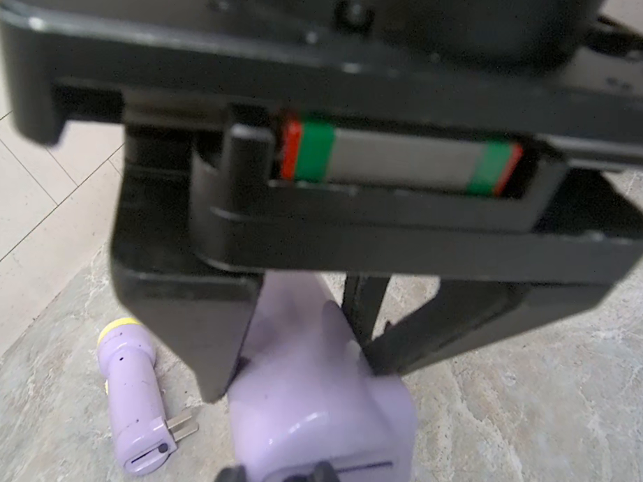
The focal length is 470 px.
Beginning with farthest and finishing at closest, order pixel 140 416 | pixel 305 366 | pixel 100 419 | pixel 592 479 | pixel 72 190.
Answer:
pixel 72 190 > pixel 100 419 > pixel 140 416 > pixel 592 479 > pixel 305 366

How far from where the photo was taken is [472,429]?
24.4 centimetres

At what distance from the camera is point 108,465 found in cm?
33.1

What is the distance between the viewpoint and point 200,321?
0.077 meters

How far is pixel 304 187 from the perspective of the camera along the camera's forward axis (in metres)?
0.059

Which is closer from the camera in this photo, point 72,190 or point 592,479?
point 592,479

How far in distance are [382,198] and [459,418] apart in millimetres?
215

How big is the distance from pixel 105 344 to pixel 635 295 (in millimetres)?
349

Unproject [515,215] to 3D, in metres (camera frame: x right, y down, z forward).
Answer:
(0.027, -0.003, 0.069)

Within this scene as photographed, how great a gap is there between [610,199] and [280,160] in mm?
57

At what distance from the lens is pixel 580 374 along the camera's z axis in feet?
0.789

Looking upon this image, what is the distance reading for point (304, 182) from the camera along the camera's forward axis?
60mm

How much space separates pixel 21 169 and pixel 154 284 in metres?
0.607

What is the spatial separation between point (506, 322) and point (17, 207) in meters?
0.620

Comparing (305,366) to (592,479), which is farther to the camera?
(592,479)

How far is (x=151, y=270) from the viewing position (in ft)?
0.217

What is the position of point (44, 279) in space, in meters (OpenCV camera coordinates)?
(-0.360, 0.046, 0.577)

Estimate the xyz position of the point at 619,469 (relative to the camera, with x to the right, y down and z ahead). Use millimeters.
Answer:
(120, 86, 209)

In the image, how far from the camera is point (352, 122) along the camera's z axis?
0.058 metres

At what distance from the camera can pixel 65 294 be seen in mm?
556

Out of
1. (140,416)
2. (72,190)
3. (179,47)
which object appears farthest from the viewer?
(72,190)

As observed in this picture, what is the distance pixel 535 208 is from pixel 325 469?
2.41 inches
